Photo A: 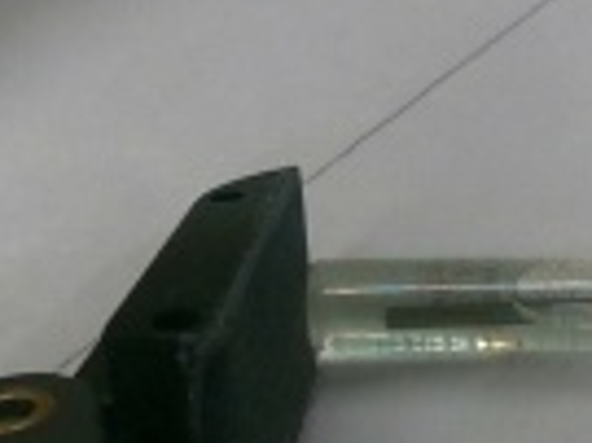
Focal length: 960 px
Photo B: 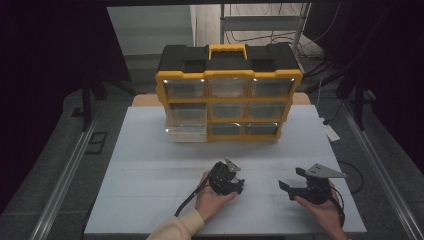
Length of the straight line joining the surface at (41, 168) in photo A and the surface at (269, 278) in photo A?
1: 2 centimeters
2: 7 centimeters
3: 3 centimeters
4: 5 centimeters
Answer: 4
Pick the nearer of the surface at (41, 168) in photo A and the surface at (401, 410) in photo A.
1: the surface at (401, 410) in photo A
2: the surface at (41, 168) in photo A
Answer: 1
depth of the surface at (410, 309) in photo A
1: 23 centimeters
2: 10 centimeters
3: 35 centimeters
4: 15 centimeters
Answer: 2
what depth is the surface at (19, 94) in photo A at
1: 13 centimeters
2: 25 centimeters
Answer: 1
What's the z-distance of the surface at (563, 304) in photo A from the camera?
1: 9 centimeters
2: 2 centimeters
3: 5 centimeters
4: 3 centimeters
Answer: 1
